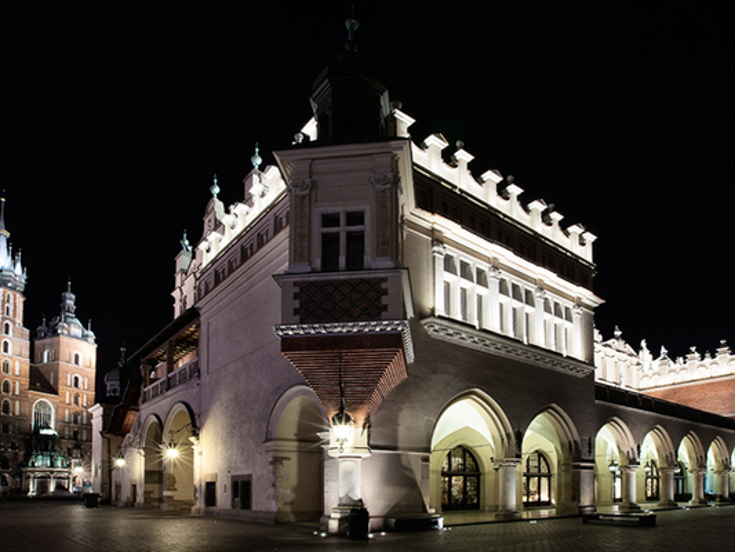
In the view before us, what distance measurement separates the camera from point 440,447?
90.0 feet

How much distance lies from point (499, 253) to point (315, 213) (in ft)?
32.1

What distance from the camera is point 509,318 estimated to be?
86.1 feet

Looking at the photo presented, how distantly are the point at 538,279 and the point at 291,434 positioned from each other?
11448mm

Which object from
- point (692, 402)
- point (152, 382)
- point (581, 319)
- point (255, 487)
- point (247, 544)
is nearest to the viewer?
point (247, 544)

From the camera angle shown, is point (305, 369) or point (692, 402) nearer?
point (305, 369)

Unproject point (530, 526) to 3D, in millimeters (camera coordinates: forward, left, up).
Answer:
(21370, -4781, -7354)

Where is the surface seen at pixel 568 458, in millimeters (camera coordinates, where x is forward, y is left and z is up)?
(28081, -7786, -7066)

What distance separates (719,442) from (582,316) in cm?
1634

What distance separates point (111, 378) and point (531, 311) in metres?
38.5

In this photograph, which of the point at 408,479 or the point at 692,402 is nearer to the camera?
the point at 408,479

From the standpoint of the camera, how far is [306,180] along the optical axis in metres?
18.4

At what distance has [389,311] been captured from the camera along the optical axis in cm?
1684

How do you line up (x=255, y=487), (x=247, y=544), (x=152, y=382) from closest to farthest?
(x=247, y=544) → (x=255, y=487) → (x=152, y=382)

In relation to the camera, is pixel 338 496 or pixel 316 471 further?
pixel 316 471

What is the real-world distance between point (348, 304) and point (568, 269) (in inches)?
648

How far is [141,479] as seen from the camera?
1498 inches

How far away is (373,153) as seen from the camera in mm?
18285

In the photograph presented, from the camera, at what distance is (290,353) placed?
56.5 ft

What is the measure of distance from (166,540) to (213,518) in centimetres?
899

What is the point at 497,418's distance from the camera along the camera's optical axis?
24.4 metres

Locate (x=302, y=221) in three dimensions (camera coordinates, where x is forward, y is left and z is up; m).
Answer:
(18.20, 1.61, 1.35)

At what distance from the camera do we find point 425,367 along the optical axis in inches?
850
